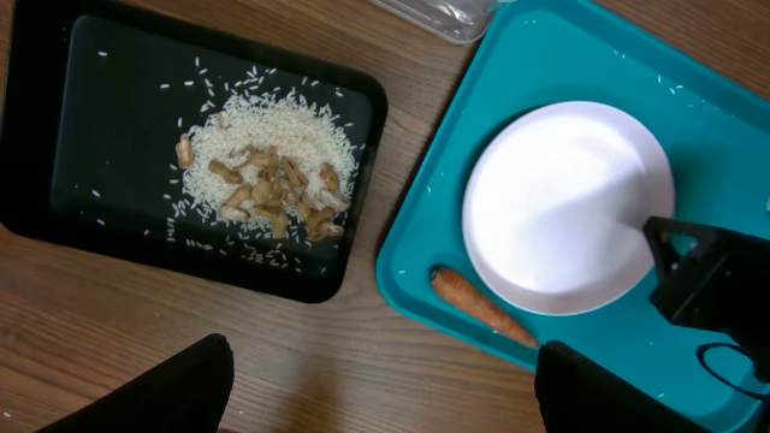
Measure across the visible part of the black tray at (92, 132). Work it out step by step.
True size ≈ 20.2 cm
Edges: (152, 264), (207, 30)
Apparent size = sqrt((207 - 152)^2 + (264 - 30)^2) = 240 px
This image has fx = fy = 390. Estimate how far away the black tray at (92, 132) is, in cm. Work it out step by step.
Depth = focal length * true size / apparent size = 390 * 20.2 / 240 = 32.8 cm
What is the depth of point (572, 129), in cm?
33.8
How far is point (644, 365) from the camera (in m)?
0.39
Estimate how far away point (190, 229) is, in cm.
33.9
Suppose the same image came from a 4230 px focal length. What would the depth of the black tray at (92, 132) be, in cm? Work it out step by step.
Depth = focal length * true size / apparent size = 4230 * 20.2 / 240 = 356.0 cm
